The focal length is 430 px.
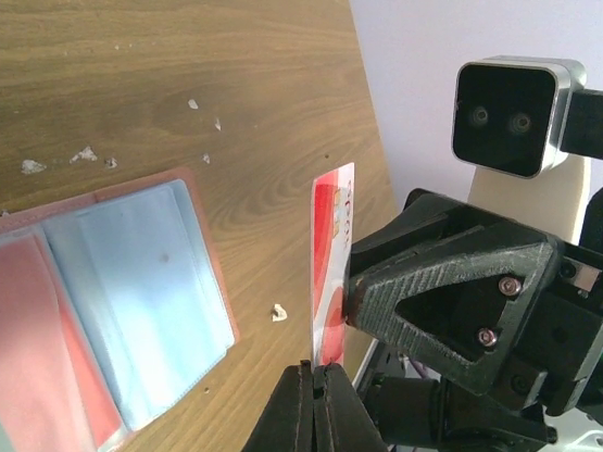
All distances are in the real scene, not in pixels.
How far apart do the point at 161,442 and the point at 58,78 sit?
6.62 inches

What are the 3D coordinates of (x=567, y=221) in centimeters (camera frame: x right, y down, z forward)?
(10.8, -0.2, 17.0)

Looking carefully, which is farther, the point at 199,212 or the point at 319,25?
the point at 319,25

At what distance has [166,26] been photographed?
239 mm

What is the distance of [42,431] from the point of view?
0.15m

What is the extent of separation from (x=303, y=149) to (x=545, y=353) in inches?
10.00

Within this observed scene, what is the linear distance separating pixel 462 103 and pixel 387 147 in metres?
0.43

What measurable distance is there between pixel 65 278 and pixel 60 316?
0.046 ft

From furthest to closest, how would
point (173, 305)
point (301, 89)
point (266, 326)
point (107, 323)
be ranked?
point (301, 89) → point (266, 326) → point (173, 305) → point (107, 323)

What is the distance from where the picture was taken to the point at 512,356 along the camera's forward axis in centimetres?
15.8

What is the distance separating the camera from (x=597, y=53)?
470 mm

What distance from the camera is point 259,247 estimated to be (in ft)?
0.95

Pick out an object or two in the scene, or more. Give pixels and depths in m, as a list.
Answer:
- card [333, 259]: 0.105 m
- holder [212, 246]: 0.248 m

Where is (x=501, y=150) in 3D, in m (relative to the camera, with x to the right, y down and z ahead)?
(0.077, -0.029, 0.163)

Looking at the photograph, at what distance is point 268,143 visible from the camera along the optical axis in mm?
317

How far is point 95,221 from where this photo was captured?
0.17 m

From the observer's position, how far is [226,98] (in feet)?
0.91

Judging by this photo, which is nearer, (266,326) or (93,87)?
(93,87)
